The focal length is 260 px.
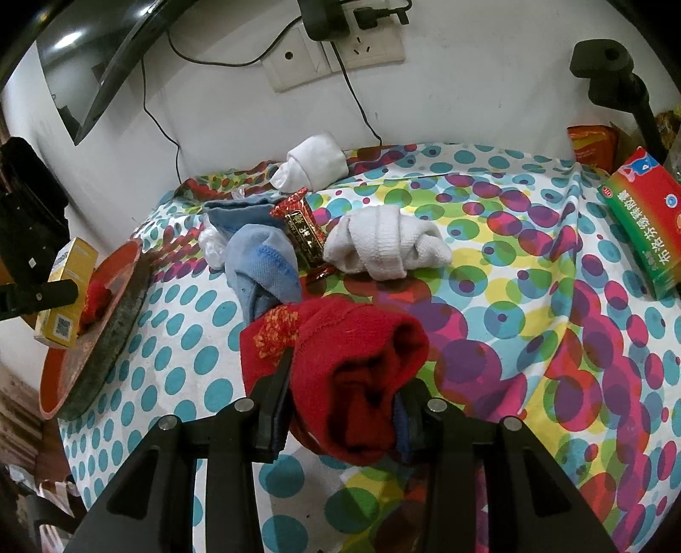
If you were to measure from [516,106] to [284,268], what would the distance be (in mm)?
292

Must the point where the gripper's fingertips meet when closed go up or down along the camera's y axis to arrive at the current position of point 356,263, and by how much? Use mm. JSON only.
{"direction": "up", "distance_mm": 52}

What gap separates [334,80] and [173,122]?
12.50 inches

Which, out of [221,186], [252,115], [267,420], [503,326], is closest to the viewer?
[267,420]

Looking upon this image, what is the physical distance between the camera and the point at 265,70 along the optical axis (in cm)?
23.5

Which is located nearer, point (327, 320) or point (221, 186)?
point (327, 320)

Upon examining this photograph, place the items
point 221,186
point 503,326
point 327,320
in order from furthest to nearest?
point 221,186, point 503,326, point 327,320

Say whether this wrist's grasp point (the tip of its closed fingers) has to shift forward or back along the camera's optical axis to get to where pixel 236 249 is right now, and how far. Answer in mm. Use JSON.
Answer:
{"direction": "forward", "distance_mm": 26}

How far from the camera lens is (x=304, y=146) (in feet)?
0.765

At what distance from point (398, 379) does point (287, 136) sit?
34.9 centimetres

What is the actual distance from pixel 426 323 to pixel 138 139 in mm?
651

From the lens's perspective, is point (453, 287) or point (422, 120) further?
point (422, 120)

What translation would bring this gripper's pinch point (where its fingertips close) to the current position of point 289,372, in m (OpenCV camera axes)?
(-0.020, -0.005, -0.034)

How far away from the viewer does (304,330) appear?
0.329 ft

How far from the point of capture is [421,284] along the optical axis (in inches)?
6.03

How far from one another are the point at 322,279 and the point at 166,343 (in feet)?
0.499

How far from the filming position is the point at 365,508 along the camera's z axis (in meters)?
0.084

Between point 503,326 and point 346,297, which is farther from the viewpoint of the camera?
point 346,297

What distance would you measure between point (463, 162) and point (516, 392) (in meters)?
0.234

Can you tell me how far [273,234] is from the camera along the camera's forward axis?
139 millimetres

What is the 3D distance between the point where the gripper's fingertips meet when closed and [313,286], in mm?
66

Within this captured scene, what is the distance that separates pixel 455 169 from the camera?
223 mm

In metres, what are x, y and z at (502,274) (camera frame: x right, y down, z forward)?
(0.099, -0.009, 0.138)

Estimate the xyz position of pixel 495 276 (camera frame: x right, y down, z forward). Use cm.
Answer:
(9.4, -0.8, 13.9)

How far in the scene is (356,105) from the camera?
255 mm

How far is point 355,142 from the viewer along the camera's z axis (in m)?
0.298

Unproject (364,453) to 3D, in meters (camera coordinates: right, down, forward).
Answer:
(0.009, 0.058, 0.080)
